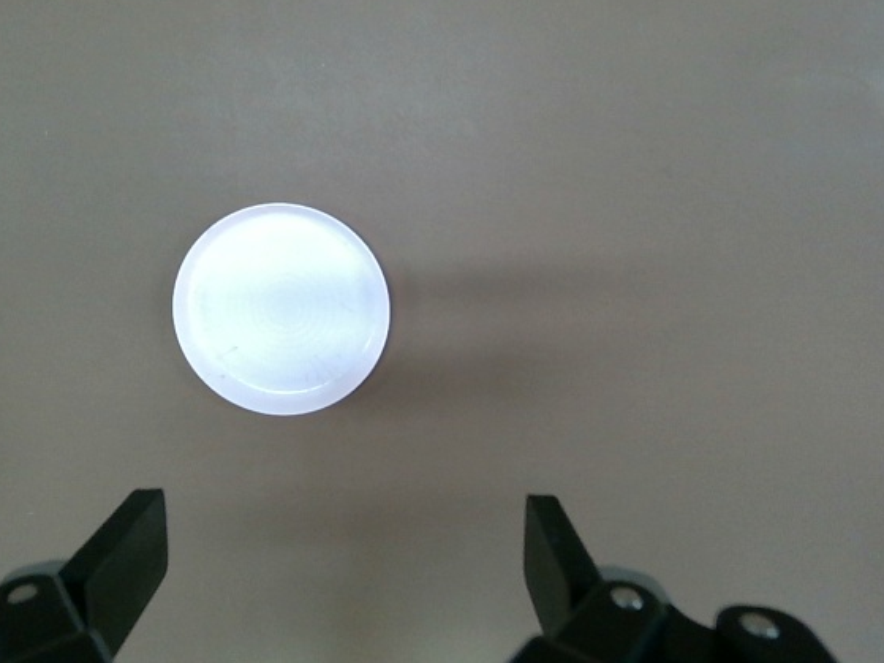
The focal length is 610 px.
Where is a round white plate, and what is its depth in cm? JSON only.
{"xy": [283, 310], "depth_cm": 53.6}
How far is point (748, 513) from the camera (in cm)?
57.4
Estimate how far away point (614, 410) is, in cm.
55.9
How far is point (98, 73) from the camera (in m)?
0.505
